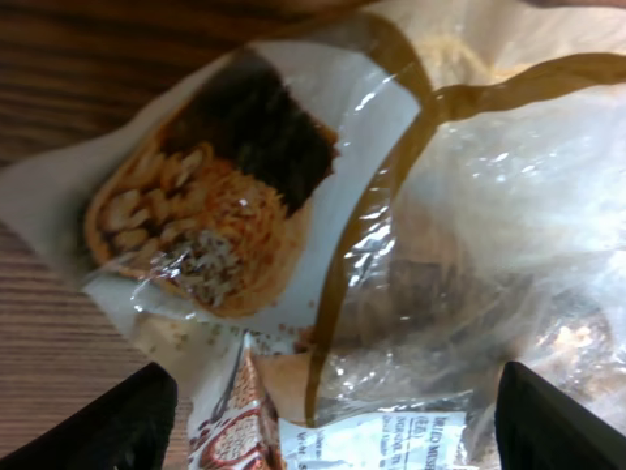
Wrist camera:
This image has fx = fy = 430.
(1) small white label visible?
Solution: Yes.
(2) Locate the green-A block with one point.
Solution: Can't see any green-A block.
